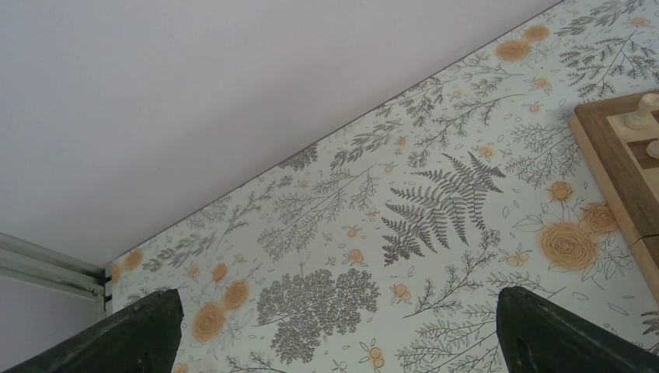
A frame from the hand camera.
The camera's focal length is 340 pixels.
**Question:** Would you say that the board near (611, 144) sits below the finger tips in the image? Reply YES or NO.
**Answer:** NO

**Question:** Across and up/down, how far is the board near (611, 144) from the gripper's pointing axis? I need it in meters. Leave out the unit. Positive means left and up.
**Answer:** (-0.253, -0.023)

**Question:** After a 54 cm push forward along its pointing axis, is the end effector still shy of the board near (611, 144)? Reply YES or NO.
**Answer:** NO

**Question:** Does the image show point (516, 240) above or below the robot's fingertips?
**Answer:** above

